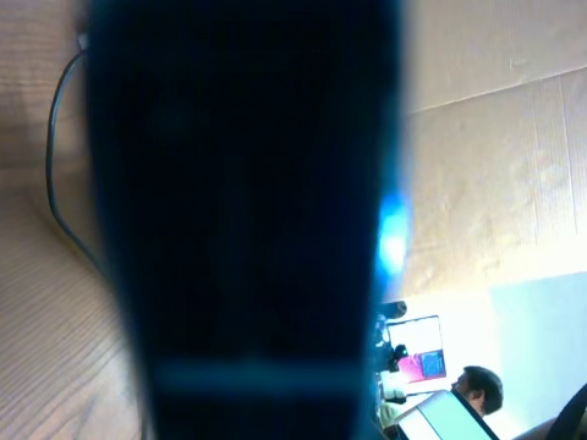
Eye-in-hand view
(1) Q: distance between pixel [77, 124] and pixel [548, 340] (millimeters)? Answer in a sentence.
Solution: The estimated distance from pixel [548, 340] to pixel [77, 124] is 3548 mm.
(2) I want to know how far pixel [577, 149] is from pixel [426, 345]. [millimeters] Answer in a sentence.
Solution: The vector from pixel [577, 149] to pixel [426, 345] has a length of 2157 mm.
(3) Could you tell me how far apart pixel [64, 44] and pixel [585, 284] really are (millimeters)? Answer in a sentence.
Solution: Measured point to point, pixel [64, 44] and pixel [585, 284] are 3517 mm apart.
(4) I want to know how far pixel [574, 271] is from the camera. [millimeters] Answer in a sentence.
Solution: Measured from the camera, pixel [574, 271] is 848 mm away.
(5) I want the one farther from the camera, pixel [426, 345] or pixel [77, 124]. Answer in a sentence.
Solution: Between pixel [426, 345] and pixel [77, 124], the object deeper in the scene is pixel [426, 345].
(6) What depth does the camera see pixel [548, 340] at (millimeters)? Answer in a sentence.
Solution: The z-distance from the camera to pixel [548, 340] is 3015 mm.
